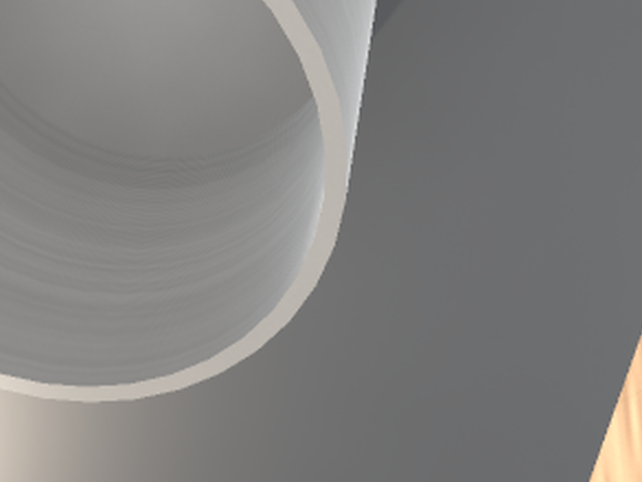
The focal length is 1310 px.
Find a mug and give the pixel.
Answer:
(64, 123)

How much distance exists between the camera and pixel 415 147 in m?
0.268

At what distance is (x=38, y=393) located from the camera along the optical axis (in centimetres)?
20.5

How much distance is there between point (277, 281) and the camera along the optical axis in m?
0.200

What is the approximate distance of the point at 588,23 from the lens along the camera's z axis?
0.824 feet

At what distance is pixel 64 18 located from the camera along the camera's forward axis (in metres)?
0.255

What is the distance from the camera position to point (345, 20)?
0.190 meters

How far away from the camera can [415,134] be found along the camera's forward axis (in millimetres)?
266
